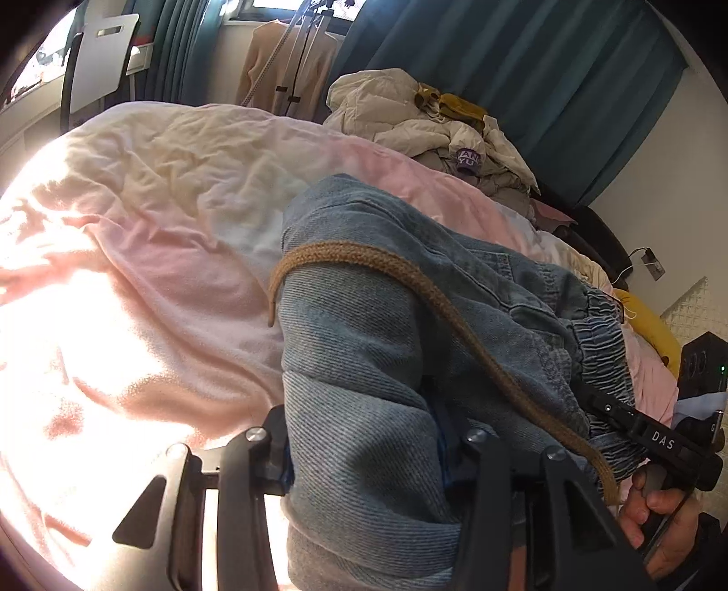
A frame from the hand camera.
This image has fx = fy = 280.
how far the spot at <262, 252> from the spot at <169, 482>
In inches, please.
~7.7 inches
how far away is the spot at <459, 117> from the camera in this shot
In inches, please.
~29.7 inches
Which lies at the greater depth: the spot at <169, 482> or the spot at <520, 230>?
the spot at <520, 230>
What distance separates the spot at <444, 494> from the camera, in inches?
~2.6 inches
How far off is the spot at <459, 117> from the spot at <168, 247>, in inches?
~38.4 inches
3 inches — is the spot at <168, 247> closer than that to the camera?
no
Tell me the distance between the camera and the spot at <262, 252>. In inches, please.
~8.6 inches
